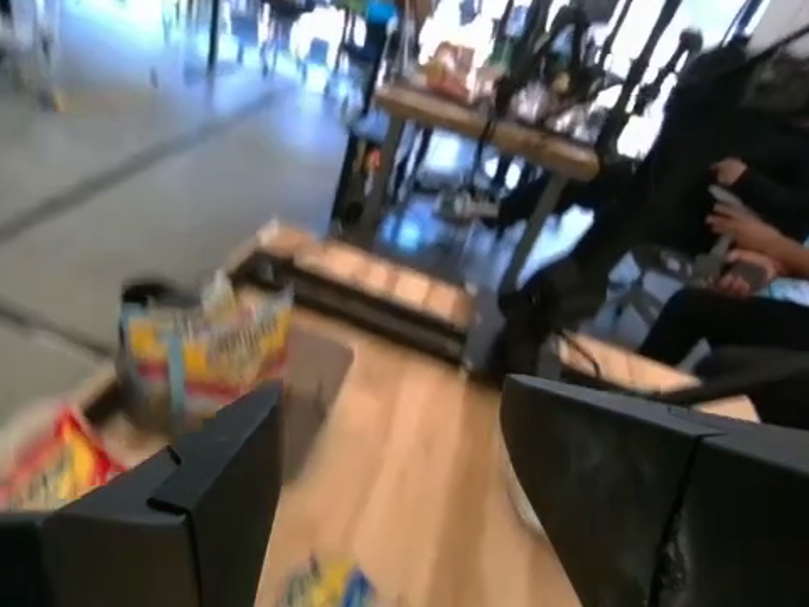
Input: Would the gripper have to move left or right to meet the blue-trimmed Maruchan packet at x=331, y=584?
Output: Left, as far as I can tell.
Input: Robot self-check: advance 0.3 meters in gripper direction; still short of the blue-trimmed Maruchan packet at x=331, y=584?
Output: No.
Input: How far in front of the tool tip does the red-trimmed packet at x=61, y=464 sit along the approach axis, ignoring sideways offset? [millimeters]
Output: I'd say 231 millimeters.
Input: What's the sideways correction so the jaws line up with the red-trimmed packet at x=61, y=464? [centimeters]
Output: Probably 21.3 centimeters to the left.
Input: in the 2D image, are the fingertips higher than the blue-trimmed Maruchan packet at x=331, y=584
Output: Yes.
